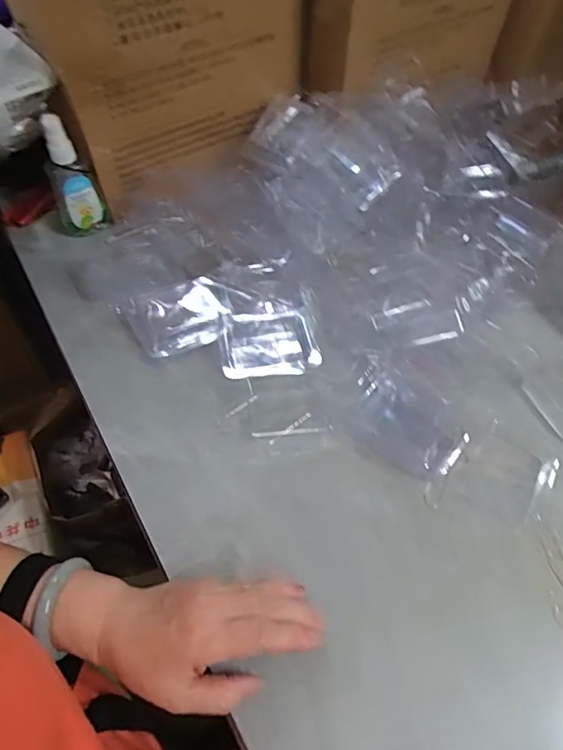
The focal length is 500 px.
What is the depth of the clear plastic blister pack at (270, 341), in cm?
49.4
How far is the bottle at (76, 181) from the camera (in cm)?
54.2
